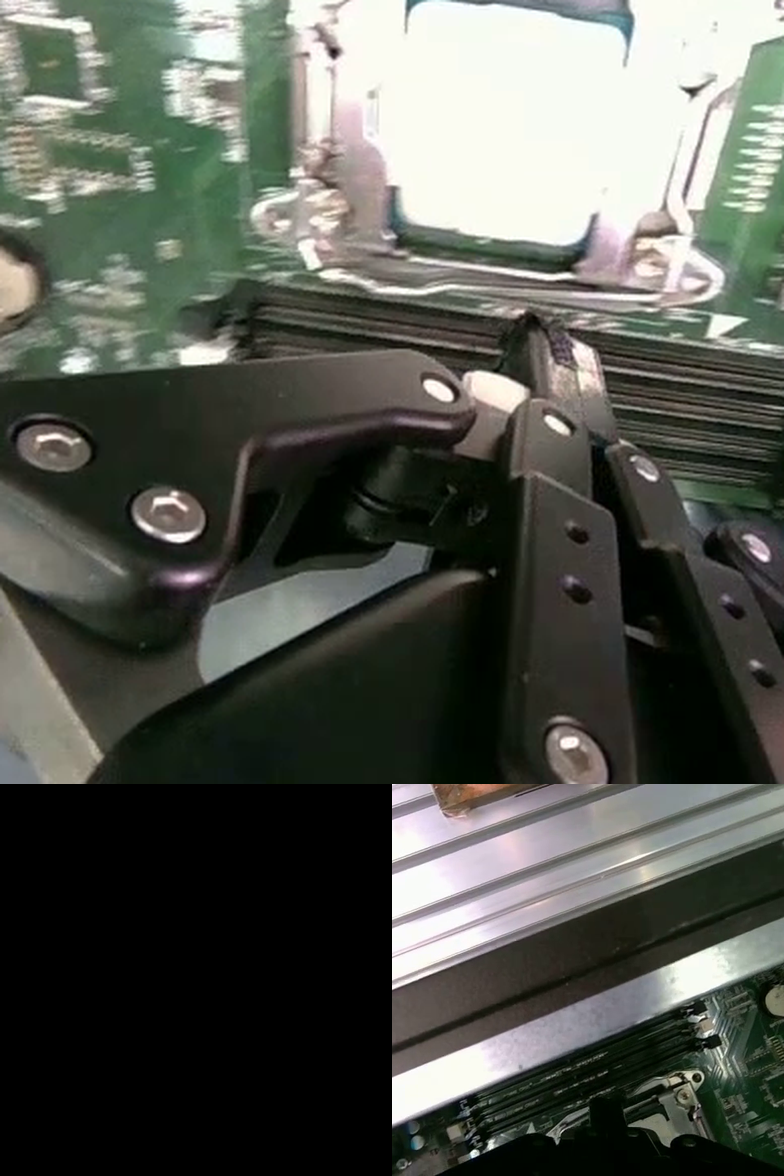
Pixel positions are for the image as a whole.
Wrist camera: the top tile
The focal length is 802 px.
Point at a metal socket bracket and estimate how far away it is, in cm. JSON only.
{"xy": [323, 208], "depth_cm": 16.9}
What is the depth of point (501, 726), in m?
0.065
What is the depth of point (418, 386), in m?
0.114
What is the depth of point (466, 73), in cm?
14.9
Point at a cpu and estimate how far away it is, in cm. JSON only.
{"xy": [494, 117], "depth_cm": 15.3}
